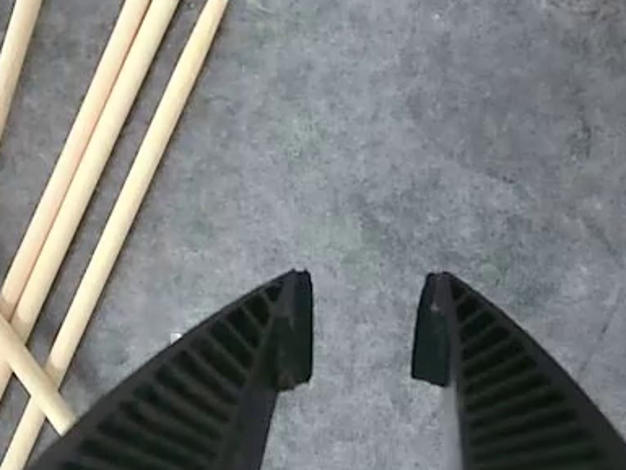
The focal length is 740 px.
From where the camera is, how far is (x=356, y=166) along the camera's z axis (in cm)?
18.1

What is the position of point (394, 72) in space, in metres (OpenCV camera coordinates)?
(0.020, -0.039, 0.175)

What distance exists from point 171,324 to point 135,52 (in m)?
0.07

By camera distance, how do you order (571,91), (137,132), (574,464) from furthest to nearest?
1. (137,132)
2. (571,91)
3. (574,464)

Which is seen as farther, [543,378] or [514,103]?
[514,103]

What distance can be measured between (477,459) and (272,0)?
12.4 centimetres

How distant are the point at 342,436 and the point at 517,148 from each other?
0.278ft

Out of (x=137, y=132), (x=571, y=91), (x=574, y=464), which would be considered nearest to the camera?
(x=574, y=464)

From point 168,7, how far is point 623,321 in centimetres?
13.4

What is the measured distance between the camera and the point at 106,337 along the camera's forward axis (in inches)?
7.91

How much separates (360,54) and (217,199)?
2.03 inches

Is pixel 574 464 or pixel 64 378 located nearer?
pixel 574 464

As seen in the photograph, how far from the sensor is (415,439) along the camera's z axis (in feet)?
0.62

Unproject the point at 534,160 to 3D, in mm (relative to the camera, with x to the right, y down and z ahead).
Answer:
(52, -18, 172)

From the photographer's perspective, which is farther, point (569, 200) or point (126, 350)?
point (126, 350)

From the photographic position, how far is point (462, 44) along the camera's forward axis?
0.17 metres

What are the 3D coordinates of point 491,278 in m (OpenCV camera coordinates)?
(0.043, 0.011, 0.180)

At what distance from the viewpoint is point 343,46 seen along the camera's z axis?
0.577ft

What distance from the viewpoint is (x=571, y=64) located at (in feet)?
0.55

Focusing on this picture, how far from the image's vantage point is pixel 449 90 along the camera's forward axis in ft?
0.57

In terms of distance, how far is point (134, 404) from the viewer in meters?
0.10

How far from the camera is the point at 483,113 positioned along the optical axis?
0.17m

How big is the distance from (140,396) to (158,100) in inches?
4.06
